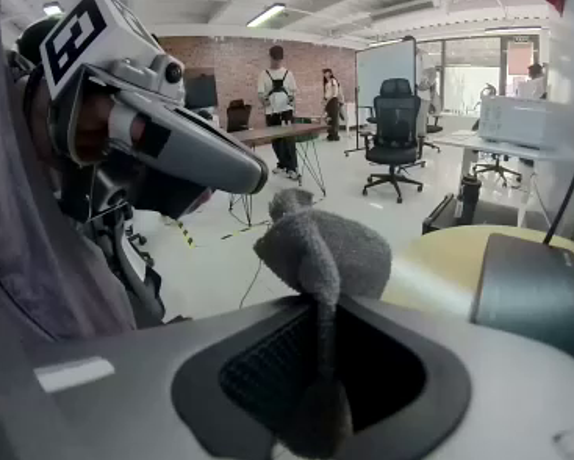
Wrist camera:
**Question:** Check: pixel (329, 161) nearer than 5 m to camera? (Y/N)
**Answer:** Y.

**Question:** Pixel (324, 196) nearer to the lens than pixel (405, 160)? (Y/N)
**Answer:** N.

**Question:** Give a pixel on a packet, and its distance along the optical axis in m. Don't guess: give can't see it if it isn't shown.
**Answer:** can't see it

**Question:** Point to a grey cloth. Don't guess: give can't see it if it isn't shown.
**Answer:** (321, 247)

